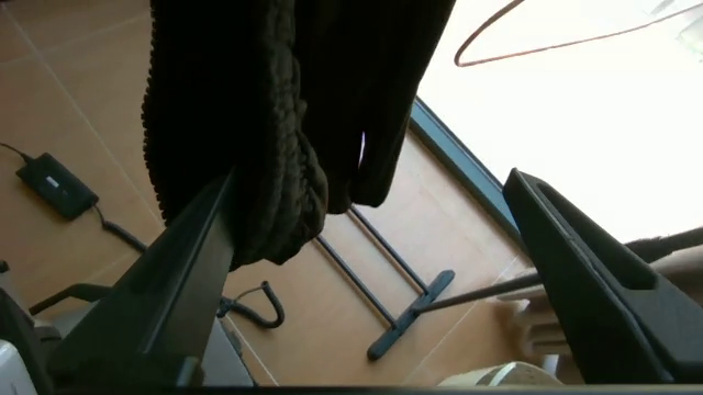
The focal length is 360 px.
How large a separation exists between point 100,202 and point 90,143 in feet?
0.787

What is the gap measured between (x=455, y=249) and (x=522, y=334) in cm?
39.5

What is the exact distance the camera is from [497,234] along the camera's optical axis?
143.3cm

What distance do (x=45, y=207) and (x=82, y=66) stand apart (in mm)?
588

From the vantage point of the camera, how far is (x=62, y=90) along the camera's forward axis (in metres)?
1.293

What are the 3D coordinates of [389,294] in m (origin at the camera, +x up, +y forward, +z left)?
(-0.335, 1.245, -0.135)

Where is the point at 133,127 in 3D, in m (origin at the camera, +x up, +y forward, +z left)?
(0.262, 1.292, 0.799)

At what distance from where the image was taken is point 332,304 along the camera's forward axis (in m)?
1.184

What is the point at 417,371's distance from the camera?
1176 mm

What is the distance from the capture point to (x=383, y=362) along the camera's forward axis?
3.794 ft

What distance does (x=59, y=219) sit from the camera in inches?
44.00

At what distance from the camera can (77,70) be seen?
133.5 centimetres

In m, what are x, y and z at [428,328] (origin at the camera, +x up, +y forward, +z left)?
(-0.452, 1.234, -0.272)

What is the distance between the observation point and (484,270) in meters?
1.375

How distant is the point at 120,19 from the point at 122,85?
33.5 centimetres

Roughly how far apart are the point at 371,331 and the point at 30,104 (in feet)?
4.742

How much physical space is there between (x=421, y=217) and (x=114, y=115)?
1209mm

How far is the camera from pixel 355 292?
121.5cm
